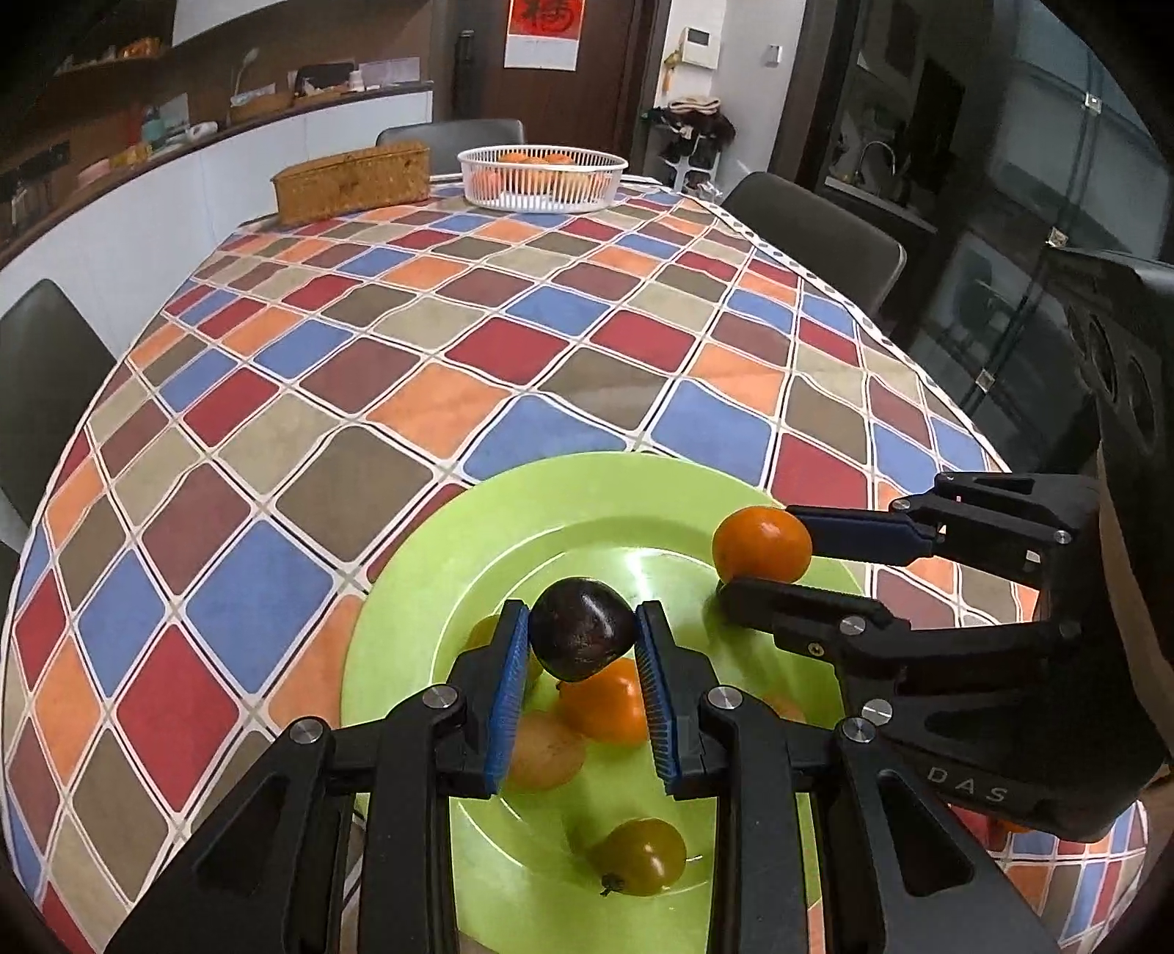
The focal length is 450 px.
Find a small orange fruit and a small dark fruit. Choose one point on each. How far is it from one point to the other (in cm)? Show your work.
Small orange fruit: at (756, 541), depth ≈ 14.2 cm
Small dark fruit: at (580, 624), depth ≈ 11.2 cm
Offset across the image ≈ 6.1 cm
Depth offset = 14.2 - 11.2 = 3.0 cm
Total distance = sqrt(offset across the image^2 + depth offset^2) = sqrt(6.1^2 + 3.0^2) = 6.8 cm
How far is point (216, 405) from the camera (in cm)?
24.4
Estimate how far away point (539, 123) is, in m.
1.57
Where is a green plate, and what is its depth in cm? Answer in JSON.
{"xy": [633, 521], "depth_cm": 20.4}
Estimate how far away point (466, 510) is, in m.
0.19
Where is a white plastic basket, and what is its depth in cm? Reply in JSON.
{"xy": [585, 183], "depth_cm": 53.0}
